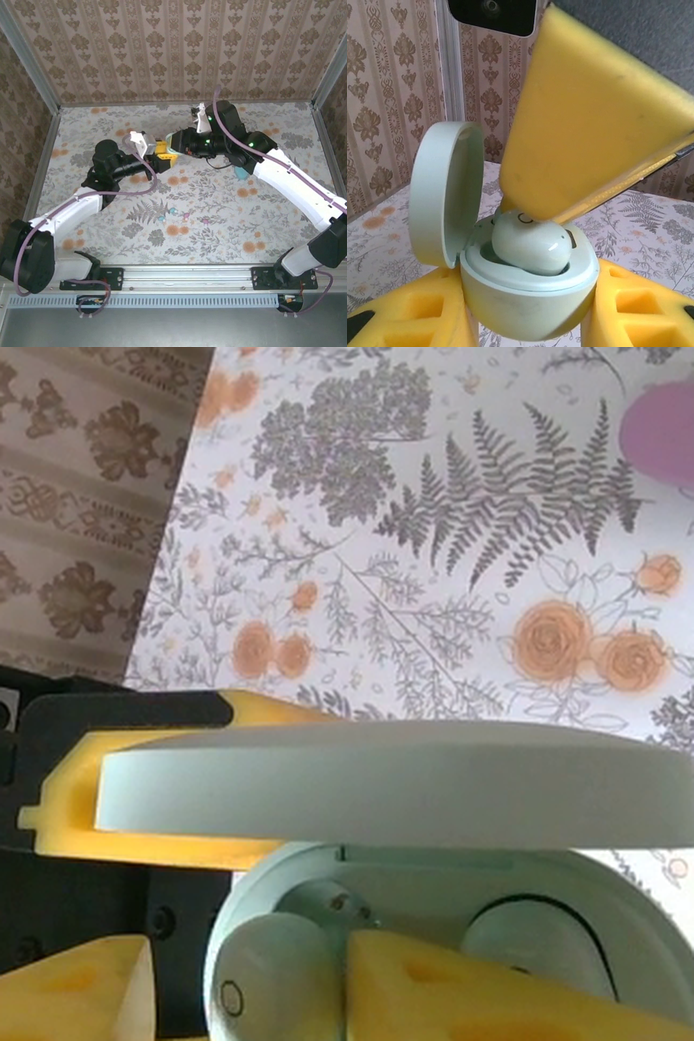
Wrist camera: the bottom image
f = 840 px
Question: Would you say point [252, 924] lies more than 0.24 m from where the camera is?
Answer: No

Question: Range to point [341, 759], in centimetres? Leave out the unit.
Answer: 7

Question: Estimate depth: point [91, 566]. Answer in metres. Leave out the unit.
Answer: 0.70

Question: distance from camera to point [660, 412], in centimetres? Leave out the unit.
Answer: 37

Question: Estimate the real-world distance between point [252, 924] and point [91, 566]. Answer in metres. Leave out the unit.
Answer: 0.65

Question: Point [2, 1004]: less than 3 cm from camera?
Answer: No

